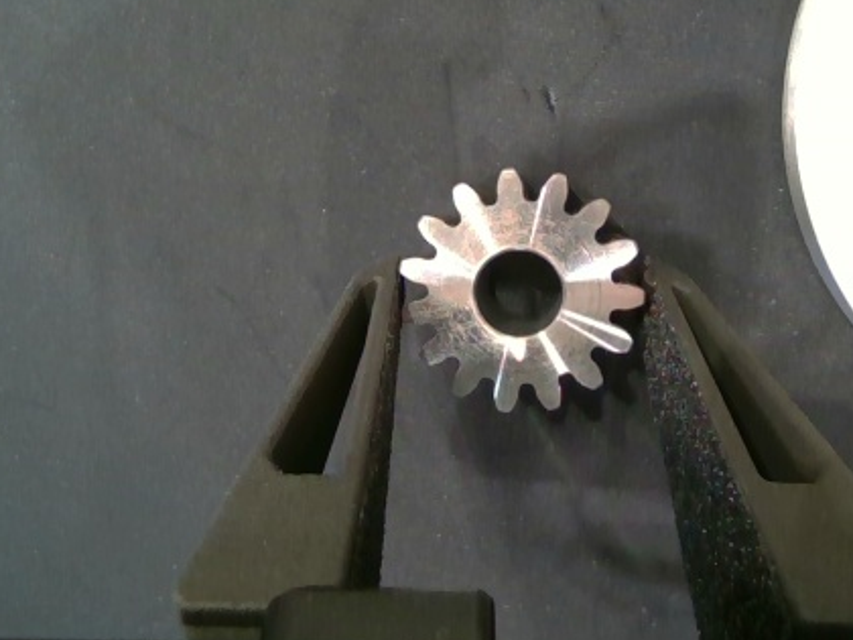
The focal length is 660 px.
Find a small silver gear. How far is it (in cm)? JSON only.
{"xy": [575, 322], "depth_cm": 11.9}
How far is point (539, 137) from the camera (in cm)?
13.1
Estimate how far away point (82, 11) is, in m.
0.140
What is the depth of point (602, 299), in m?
0.119
